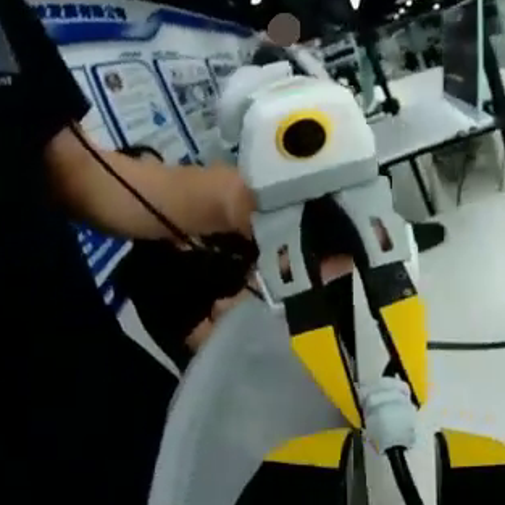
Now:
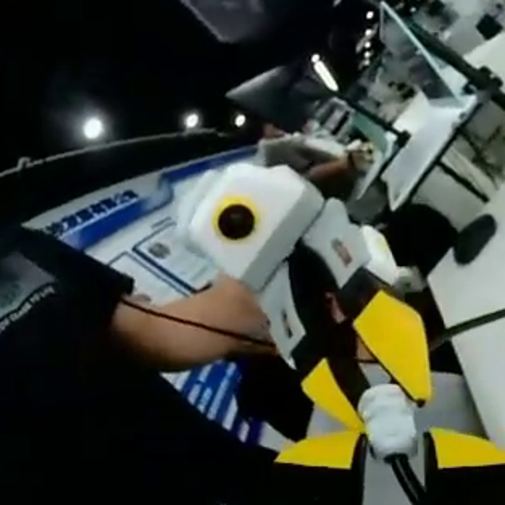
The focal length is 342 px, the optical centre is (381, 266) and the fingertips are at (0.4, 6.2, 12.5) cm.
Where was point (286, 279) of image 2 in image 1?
[297, 219]
